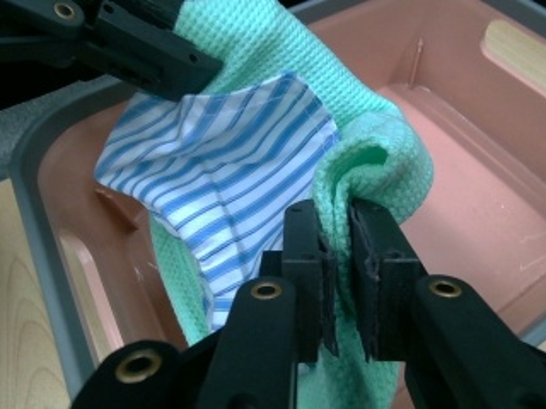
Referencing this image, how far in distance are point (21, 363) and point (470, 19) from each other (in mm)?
332

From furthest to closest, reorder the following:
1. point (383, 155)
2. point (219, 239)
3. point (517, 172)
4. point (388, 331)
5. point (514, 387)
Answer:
1. point (517, 172)
2. point (219, 239)
3. point (383, 155)
4. point (388, 331)
5. point (514, 387)

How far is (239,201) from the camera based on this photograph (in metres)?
0.129

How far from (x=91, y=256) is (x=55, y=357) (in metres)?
0.074

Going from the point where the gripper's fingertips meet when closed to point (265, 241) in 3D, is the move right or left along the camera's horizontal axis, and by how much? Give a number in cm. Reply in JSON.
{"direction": "left", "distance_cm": 2.0}

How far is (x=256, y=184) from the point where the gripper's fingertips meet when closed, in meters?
0.032

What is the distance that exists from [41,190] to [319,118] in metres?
0.126

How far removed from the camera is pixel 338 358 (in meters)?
0.086

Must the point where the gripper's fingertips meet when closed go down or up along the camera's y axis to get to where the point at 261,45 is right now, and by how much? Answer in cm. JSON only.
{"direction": "up", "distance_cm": 6.1}

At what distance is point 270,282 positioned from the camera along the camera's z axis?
70 mm

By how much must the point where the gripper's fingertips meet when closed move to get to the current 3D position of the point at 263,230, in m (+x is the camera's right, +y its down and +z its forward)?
(-0.021, 0.002, 0.011)

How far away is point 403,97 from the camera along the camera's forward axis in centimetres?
28.4

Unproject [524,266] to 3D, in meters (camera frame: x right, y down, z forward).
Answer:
(0.146, 0.036, 0.203)

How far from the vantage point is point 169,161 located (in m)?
0.134

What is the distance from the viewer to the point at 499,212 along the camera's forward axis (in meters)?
0.222

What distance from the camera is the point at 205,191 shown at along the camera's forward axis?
131 millimetres

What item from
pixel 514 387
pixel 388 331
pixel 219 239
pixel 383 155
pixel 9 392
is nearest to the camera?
pixel 514 387

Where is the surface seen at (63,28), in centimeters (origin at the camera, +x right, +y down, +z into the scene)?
(-5.7, -4.9, 10.6)

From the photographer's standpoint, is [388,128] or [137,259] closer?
[388,128]

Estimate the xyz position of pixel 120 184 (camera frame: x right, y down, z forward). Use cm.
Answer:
(-5.6, -0.7, 14.2)

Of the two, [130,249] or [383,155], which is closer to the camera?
[383,155]

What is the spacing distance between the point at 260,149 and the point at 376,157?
1.82 inches

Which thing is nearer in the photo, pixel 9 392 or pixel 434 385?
pixel 434 385

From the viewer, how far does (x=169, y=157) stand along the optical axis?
0.438 feet

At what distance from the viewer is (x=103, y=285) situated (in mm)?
175

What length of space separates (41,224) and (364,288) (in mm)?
132

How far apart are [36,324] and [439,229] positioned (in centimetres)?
24.4
